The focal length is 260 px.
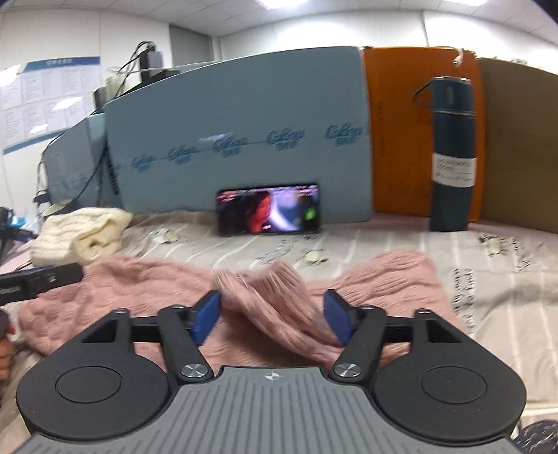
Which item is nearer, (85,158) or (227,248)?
(227,248)

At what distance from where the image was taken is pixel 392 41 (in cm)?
269.8

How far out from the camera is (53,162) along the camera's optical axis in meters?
0.584

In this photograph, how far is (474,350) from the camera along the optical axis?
0.169 ft

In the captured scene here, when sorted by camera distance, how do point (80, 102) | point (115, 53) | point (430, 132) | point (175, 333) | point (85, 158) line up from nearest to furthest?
point (175, 333) < point (430, 132) < point (85, 158) < point (80, 102) < point (115, 53)

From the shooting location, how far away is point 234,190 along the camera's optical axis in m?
0.406

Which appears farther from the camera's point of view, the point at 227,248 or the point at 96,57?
the point at 96,57

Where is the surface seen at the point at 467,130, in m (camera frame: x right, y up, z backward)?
(0.249, 0.128, -0.239)

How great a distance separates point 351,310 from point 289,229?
0.296 m

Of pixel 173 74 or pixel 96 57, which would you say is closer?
pixel 173 74

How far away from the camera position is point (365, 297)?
14.3 centimetres

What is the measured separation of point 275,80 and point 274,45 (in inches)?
160.03

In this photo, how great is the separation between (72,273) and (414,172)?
1.547 feet

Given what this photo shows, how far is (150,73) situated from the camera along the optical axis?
0.414m

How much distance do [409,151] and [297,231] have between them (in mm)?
225

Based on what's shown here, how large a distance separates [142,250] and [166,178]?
0.448 ft

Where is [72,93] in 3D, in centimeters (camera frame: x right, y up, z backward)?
(-184.9, 128.4, -162.3)

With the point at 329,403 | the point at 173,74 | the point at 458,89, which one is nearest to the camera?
the point at 329,403

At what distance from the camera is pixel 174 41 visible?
2.726m

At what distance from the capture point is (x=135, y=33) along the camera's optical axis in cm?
208.2

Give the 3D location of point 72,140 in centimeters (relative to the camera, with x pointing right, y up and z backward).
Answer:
(-50.4, 23.2, -48.4)

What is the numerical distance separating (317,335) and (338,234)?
0.254 metres

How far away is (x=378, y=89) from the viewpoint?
0.344m
